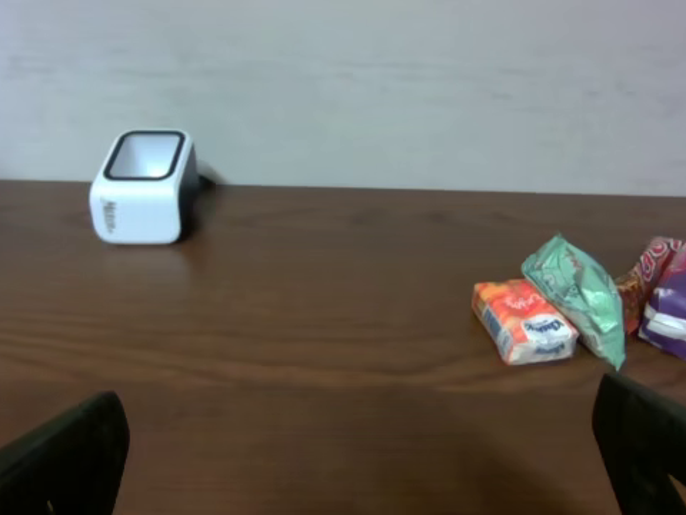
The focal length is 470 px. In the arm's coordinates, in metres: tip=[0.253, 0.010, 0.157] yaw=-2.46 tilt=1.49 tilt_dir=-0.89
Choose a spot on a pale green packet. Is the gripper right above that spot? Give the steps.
Pale green packet: pixel (573, 281)
Spot straight below the gripper: below the picture
Gap right in the picture ~ 0.172 m
Gap up in the picture ~ 0.234 m
Picture right, in the arm's axes = (cos(yaw), sin(yaw)) = (cos(-2.46), sin(-2.46)) = (-0.777, -0.630)
Picture up, in the arm's axes = (-sin(yaw), cos(yaw)) = (0.630, -0.777)
Move = gap right * picture right + gap up * picture up = 0.172 * (-0.777, -0.630) + 0.234 * (0.630, -0.777) = (0.014, -0.290) m
Goal = tip + move = (0.253, 0.010) + (0.014, -0.290) = (0.267, -0.280) m
Distance to move = sqrt(0.014**2 + (-0.290)**2) = 0.290 m
Lined up (within 0.02 m)? 0.290 >= 0.02, so no
